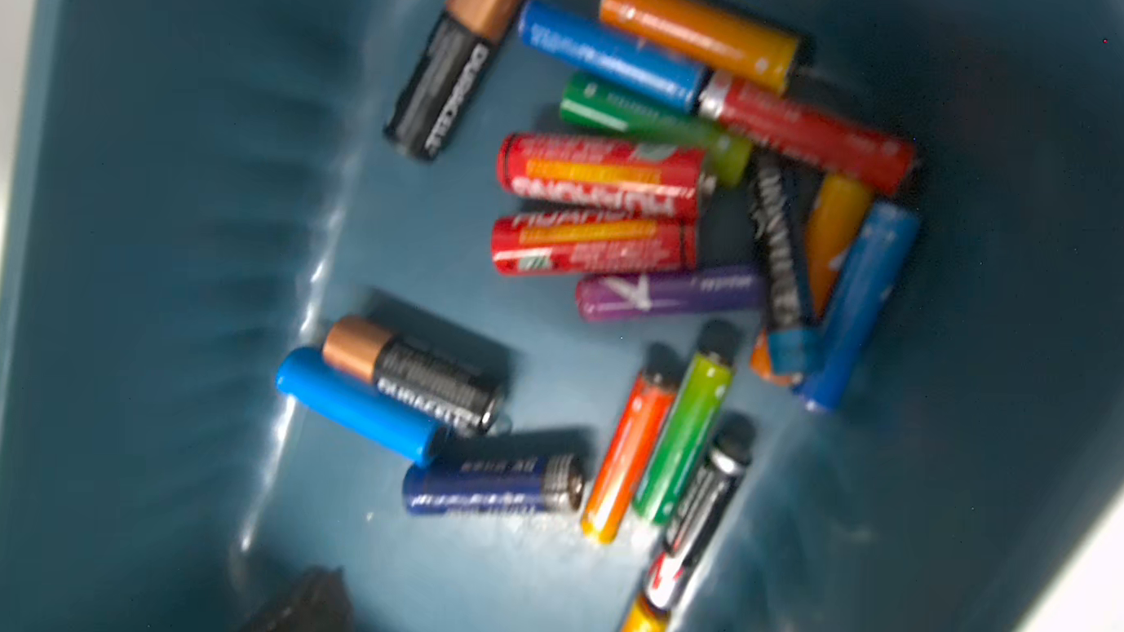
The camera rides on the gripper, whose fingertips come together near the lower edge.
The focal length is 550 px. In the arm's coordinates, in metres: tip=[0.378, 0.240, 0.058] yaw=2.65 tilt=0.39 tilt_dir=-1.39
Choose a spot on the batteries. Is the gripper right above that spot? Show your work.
Batteries: pixel (603, 200)
Spot straight below the gripper: (636, 480)
Error right in the picture ≈ -0.008 m
Error up in the picture ≈ 0.064 m
Picture right, in the arm's axes = (cos(yaw), sin(yaw)) = (cos(2.65), sin(2.65)) = (-0.882, 0.472)
Picture up, in the arm's axes = (-sin(yaw), cos(yaw)) = (-0.472, -0.882)
Move = error right × picture right + error up × picture up = -0.008 × (-0.882, 0.472) + 0.064 × (-0.472, -0.882) = (-0.023, -0.060) m
Target = tip + move = (0.378, 0.240) + (-0.023, -0.060) = (0.355, 0.180) m
Distance to move = √((-0.023)² + (-0.060)²) = 0.064 m
Lined up (within 0.02 m)? 0.064 ≥ 0.02, so no
